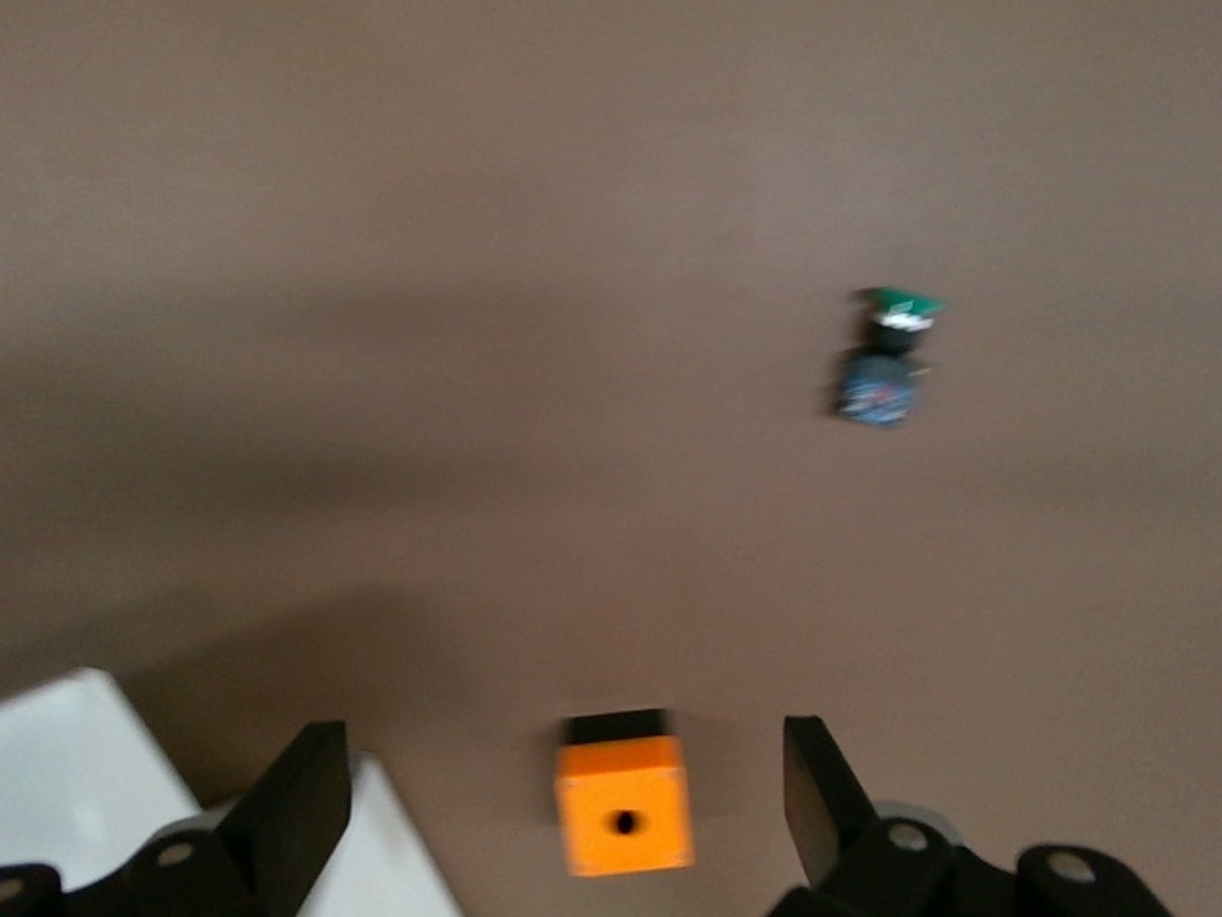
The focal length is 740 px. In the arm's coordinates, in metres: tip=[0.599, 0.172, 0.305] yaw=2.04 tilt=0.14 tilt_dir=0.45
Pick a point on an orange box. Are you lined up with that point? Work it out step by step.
Orange box: at (621, 778)
Going straight down, the gripper lands at: (593, 431)
Gap right in the image ≈ 0.014 m
Gap up in the image ≈ -0.209 m
Image right, in the arm's axes = (cos(yaw), sin(yaw)) = (cos(2.04), sin(2.04)) = (-0.452, 0.892)
Image up, in the arm's axes = (-sin(yaw), cos(yaw)) = (-0.892, -0.452)
Move = gap right × image right + gap up × image up = 0.014 × (-0.452, 0.892) + (-0.209) × (-0.892, -0.452) = (0.180, 0.107) m
Target = tip + move = (0.599, 0.172) + (0.180, 0.107) = (0.779, 0.279) m
Length of the move = √(0.180² + 0.107²) = 0.209 m
Lined up (within 0.02 m)? 0.209 ≥ 0.02, so no
